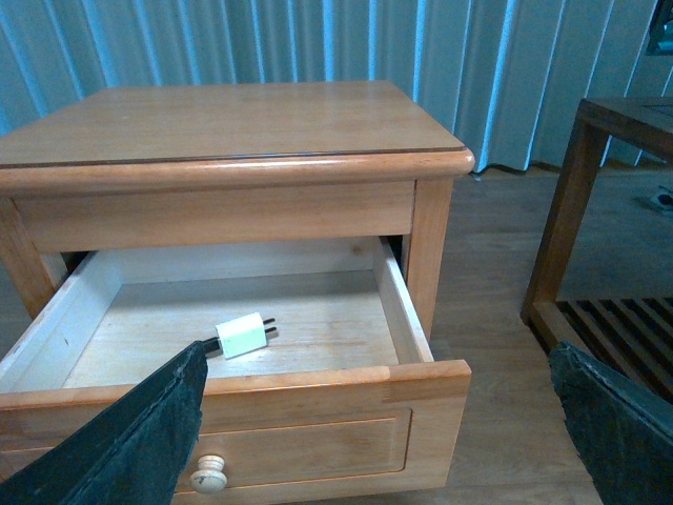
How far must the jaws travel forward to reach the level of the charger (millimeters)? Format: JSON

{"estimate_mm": 261}

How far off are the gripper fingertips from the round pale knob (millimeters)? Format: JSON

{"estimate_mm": 248}

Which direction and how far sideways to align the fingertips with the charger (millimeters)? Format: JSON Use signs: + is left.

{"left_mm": 110}

